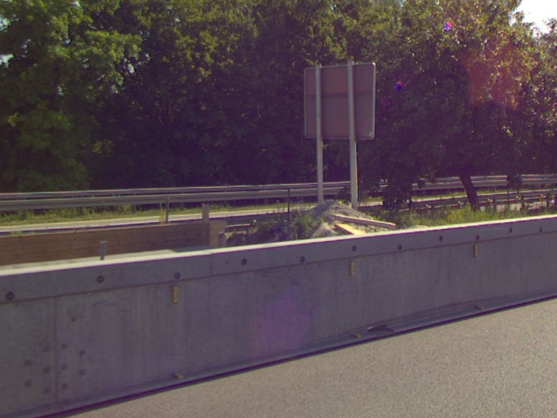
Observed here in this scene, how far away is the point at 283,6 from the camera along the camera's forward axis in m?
36.0

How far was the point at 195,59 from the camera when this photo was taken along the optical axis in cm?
3178

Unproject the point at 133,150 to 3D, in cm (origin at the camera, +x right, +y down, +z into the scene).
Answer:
(-650, -261, 3309)

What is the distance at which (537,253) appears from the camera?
6891mm

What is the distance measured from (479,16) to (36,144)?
18.7 m

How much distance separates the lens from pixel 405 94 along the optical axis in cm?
1551

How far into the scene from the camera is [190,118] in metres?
32.2

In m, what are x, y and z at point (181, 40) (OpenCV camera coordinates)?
(-4.31, -7.28, 32.08)

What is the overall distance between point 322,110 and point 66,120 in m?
18.6

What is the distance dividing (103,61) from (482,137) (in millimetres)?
16321

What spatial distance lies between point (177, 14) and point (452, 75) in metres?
19.2

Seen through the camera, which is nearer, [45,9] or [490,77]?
[490,77]

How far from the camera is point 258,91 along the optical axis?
3422 centimetres

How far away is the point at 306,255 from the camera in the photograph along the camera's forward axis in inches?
440

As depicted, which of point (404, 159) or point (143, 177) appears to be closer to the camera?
point (404, 159)

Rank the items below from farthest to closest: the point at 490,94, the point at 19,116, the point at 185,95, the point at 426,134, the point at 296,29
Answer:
the point at 296,29, the point at 185,95, the point at 19,116, the point at 426,134, the point at 490,94

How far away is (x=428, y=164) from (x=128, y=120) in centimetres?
2078

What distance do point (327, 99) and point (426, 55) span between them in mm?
3482

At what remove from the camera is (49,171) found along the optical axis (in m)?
30.2

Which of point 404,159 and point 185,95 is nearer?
point 404,159

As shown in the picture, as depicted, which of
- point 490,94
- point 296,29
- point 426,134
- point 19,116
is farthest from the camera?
point 296,29

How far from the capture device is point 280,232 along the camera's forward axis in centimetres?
1207

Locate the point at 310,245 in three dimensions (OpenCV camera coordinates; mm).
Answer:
(515, 537, 11089)
